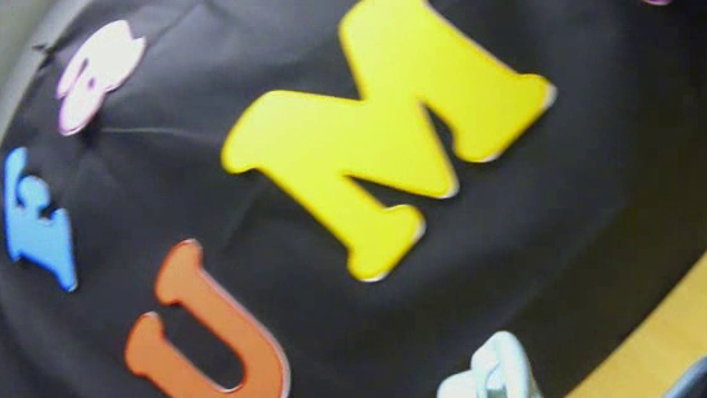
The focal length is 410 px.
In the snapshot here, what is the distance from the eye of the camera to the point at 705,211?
1.292 ft

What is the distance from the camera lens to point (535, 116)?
0.438 metres

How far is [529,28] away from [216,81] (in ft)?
1.259

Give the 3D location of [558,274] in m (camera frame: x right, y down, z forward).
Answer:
(0.260, 0.109, 0.453)

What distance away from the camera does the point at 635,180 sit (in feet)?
1.375

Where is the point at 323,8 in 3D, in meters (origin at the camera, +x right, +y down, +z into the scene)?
(-0.059, -0.255, 0.434)

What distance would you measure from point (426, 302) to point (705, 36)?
59.0cm

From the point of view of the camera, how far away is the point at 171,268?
1.574ft

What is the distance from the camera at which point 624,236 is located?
1.400 feet

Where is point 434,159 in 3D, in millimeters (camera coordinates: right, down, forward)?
(91, -51, 449)

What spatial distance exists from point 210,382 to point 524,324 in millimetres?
452

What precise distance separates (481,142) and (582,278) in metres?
0.243

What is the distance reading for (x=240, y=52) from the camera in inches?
17.66

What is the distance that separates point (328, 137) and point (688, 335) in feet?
1.711

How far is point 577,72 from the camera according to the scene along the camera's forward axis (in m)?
0.423

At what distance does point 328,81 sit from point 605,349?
0.548 m

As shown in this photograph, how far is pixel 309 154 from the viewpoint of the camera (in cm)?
45.8

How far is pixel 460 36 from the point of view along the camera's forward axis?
1.412 ft
